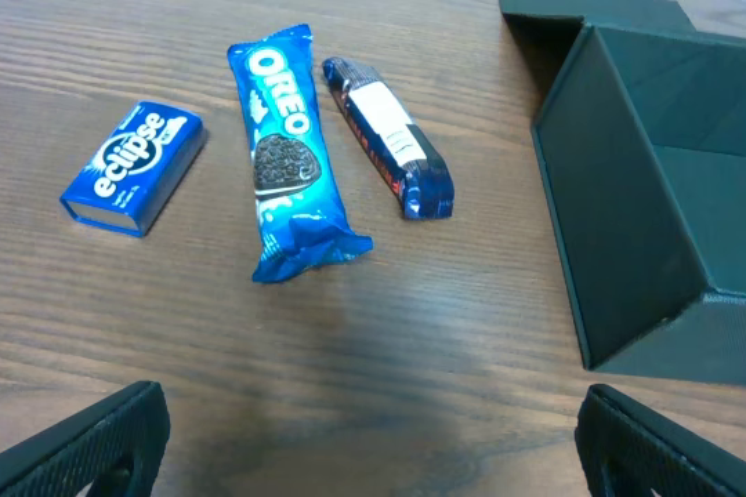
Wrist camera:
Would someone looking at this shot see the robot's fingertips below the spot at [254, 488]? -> no
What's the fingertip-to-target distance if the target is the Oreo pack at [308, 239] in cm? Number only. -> 11.8
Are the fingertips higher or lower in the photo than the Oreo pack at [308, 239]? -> lower
